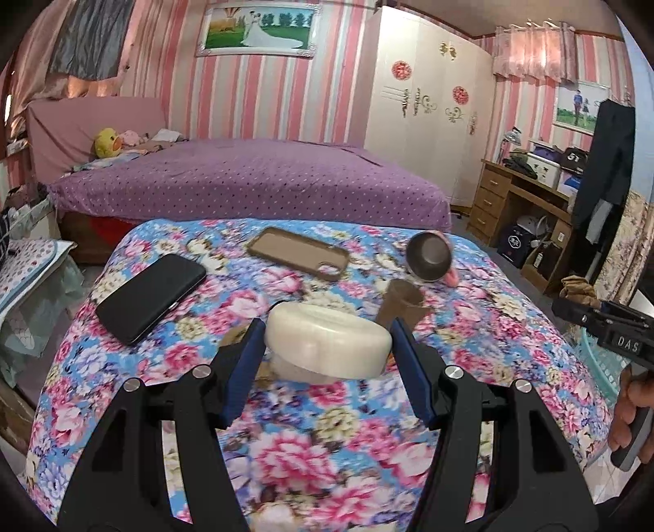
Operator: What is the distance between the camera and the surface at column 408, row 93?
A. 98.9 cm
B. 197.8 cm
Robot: B. 197.8 cm
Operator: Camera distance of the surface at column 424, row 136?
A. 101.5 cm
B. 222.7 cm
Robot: B. 222.7 cm
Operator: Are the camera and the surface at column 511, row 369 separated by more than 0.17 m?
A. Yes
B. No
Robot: A. Yes
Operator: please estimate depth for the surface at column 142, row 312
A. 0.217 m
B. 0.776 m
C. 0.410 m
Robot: A. 0.217 m
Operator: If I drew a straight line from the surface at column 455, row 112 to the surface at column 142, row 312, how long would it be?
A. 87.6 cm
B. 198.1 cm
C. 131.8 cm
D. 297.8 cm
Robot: D. 297.8 cm
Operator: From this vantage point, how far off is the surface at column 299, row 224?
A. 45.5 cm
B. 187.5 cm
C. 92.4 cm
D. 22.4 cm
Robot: A. 45.5 cm
